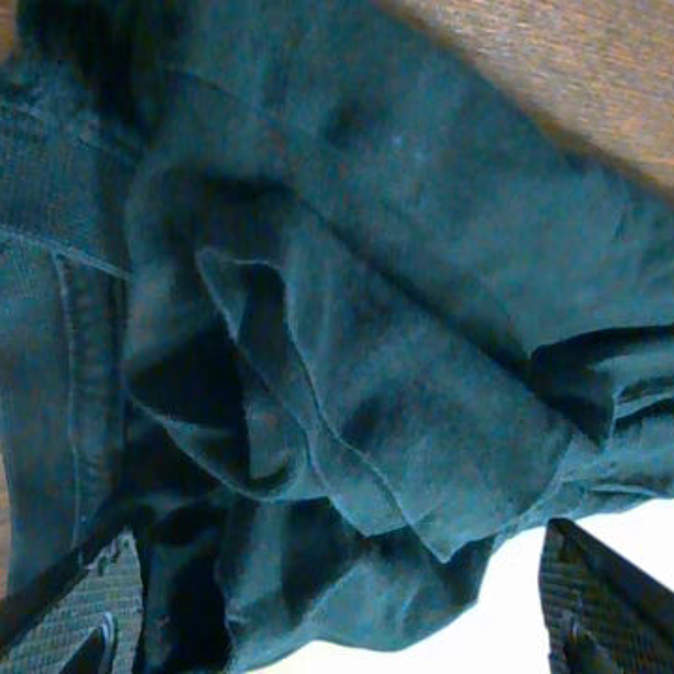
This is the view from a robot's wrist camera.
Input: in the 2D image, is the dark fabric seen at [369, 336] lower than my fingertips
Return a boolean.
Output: False.
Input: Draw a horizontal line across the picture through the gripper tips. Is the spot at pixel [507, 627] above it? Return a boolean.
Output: False.
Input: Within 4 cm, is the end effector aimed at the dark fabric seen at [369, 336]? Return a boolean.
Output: True
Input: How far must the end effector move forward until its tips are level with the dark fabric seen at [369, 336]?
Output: 4.3 cm.
